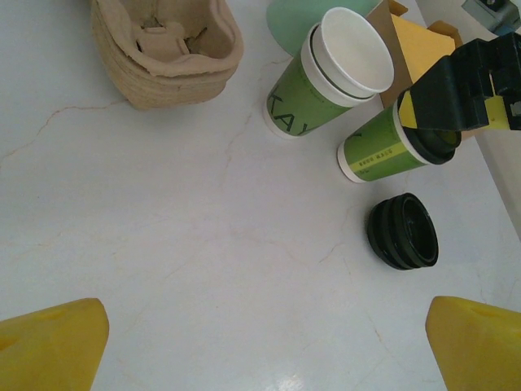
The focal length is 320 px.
What would you say the width of the cup seen at x=343, y=65 is?
A) 1.5 cm
B) 7.4 cm
C) 3.4 cm
D) 16.1 cm
=> B)
Determine the length of the cup seen at x=343, y=65.
A) 7.9 cm
B) 4.6 cm
C) 13.7 cm
D) 2.6 cm
=> C)
what depth is the cup seen at x=343, y=65 at
A) 42.6 cm
B) 28.5 cm
=> B)
